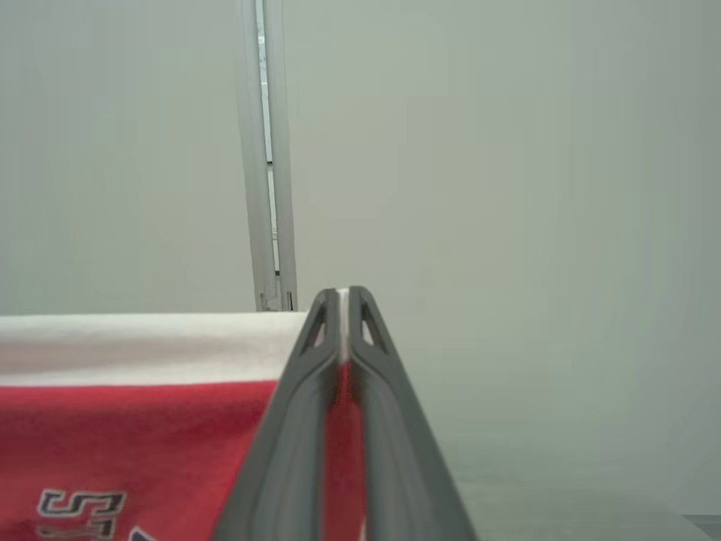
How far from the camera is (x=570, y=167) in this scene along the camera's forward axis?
59.2 centimetres

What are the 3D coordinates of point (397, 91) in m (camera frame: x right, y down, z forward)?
(0.057, -0.279, 0.579)

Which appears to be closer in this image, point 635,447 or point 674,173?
point 674,173

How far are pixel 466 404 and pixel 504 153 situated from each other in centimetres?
43.2

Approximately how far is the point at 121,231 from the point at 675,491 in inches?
43.67

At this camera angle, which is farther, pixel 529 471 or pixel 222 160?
pixel 529 471

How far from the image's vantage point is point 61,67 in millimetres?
558

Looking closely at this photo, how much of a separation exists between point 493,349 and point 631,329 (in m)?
0.22

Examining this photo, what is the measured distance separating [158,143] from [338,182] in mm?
308

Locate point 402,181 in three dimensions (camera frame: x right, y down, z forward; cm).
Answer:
(6.8, -14.4, 60.6)

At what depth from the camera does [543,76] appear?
56.8 centimetres

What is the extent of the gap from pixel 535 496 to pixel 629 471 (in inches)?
16.41

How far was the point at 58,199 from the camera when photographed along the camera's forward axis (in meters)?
0.61

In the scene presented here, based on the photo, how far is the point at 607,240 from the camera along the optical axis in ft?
2.01

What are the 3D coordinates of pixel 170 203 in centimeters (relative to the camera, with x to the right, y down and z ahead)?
(-32.8, -11.6, 61.2)

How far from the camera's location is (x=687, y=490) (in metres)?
0.69

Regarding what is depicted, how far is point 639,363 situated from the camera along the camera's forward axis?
649 mm

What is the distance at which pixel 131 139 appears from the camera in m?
0.59

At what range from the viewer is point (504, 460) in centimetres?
69.8

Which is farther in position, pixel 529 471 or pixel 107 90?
pixel 529 471

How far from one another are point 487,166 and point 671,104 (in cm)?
27.9
